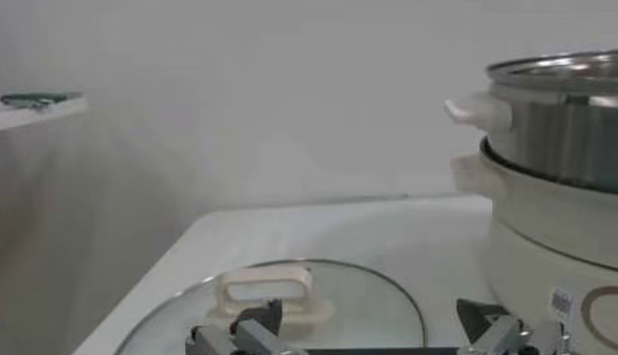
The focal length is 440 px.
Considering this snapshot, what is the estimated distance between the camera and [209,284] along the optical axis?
1.672 ft

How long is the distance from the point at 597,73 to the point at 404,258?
30.0 centimetres

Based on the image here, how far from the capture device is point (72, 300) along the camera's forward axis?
862 mm

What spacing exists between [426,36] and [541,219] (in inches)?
15.43

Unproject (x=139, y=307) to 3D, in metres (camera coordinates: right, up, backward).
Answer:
(-0.185, -0.143, -0.485)

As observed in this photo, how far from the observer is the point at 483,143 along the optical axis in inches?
16.00

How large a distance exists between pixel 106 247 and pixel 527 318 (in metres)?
0.725

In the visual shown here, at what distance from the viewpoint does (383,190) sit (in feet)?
2.333

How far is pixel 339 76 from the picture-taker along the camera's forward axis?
0.670m

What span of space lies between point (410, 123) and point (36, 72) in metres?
0.601

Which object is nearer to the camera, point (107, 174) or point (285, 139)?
point (285, 139)

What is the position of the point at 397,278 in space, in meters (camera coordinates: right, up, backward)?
(0.100, -0.113, -0.476)

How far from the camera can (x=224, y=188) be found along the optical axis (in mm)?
752

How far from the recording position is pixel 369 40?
64.7 cm

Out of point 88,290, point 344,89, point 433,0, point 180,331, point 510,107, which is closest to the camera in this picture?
point 510,107

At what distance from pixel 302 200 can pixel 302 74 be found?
0.667 feet

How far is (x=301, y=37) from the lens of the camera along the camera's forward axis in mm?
663

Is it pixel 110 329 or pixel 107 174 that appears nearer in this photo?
pixel 110 329

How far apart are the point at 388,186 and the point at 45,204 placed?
60.5 centimetres

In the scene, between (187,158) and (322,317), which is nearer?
(322,317)

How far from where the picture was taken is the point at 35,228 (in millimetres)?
826

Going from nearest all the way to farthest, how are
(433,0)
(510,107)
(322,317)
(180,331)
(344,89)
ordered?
(510,107)
(322,317)
(180,331)
(433,0)
(344,89)

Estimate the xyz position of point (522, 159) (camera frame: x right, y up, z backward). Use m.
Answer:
(0.169, 0.014, -0.332)
